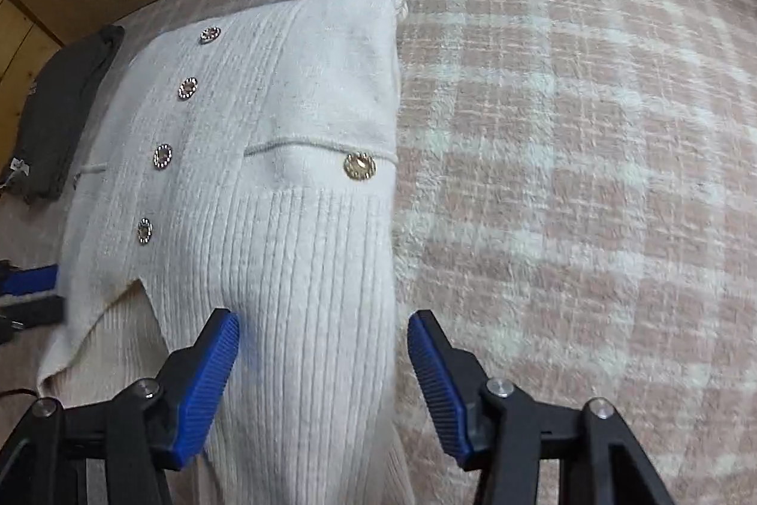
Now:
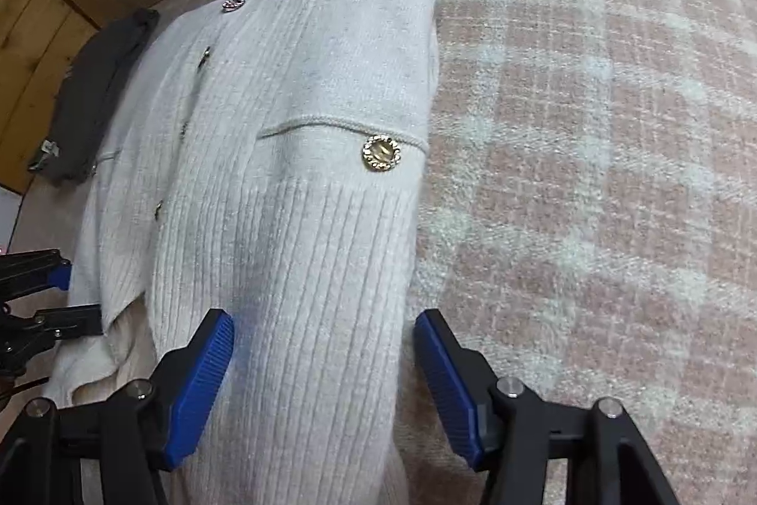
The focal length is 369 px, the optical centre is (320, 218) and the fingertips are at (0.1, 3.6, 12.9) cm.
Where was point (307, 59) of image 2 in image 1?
[286, 84]
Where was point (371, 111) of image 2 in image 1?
[348, 132]
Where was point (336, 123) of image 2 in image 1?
[319, 143]
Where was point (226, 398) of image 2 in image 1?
[239, 391]
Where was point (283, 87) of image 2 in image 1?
[265, 109]
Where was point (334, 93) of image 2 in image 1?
[317, 116]
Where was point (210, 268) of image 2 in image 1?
[207, 271]
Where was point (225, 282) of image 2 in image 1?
[223, 287]
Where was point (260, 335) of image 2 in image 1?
[272, 326]
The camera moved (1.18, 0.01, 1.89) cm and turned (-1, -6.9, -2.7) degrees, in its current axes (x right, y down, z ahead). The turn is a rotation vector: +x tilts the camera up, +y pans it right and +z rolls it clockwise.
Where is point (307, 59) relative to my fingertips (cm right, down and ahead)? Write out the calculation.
In image 1: (286, 84)
Lens distortion: small
Corrected for the turn = (286, 84) rotated by (1, 6.9, 2.7) degrees = (337, 77)
Parallax in x = 337 - 307 = 30 px
Pixels from centre = 337 - 320 = 17 px
Depth = (focal length * move right - pixels from centre * move ahead) / parallax = (369 * 1.18 - 17 * 1.89) / 30 = (435.42 - 32.13) / 30 = 403.29 / 30 = 13.4 cm
Right of the camera: about -0.5 cm
Down from the camera: about -6.2 cm
From the fingertips = (right, down, depth) - fingertips = (-0.5, -6.2, 13.4) - (0.1, 3.6, 12.9) = (-0.6, -9.8, 0.5) cm
Between the fingers? no
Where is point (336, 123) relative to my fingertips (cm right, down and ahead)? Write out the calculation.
In image 1: (319, 143)
Lens distortion: small
Corrected for the turn = (319, 143) rotated by (1, 6.9, 2.7) degrees = (367, 137)
Parallax in x = 367 - 336 = 31 px
Pixels from centre = 367 - 320 = 47 px
Depth = (focal length * move right - pixels from centre * move ahead) / parallax = (369 * 1.18 - 47 * 1.89) / 31 = (435.42 - 88.83) / 31 = 346.59 / 31 = 11.2 cm
Right of the camera = (x - centre x) * depth / focal length = (336 - 320) * 11.2 / 369 = 0.5 cm
Down from the camera = (y - centre y) * depth / focal length = (123 - 218) * 11.2 / 369 = -2.9 cm
From the fingertips = (right, down, depth) - fingertips = (0.5, -2.9, 11.2) - (0.1, 3.6, 12.9) = (0.4, -6.5, -1.7) cm
Between the fingers? no
